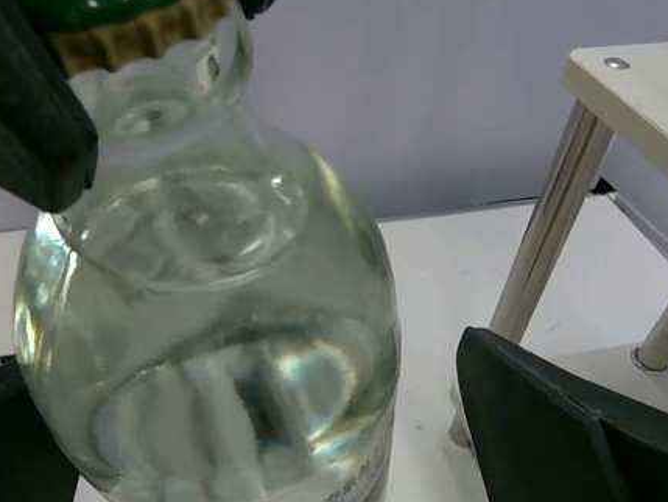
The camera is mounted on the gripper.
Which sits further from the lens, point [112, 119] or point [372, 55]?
point [372, 55]
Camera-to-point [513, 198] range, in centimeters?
87.9
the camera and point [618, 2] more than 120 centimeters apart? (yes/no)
no
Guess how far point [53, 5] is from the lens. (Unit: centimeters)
5.1
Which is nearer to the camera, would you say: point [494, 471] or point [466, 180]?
point [494, 471]
